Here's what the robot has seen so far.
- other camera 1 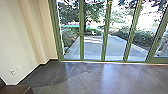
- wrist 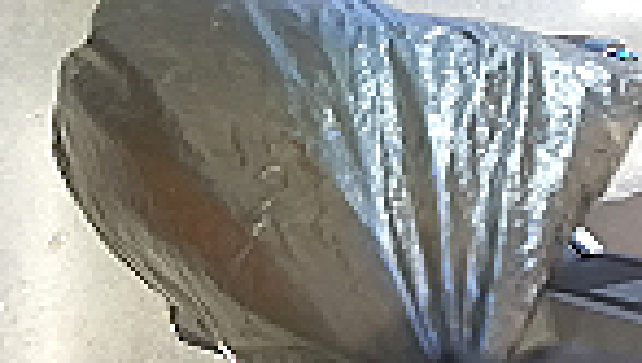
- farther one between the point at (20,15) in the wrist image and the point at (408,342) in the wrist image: point at (20,15) in the wrist image
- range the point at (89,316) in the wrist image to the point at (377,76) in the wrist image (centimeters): 69.3
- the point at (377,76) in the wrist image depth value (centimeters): 13.5
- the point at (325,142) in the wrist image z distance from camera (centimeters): 12.6
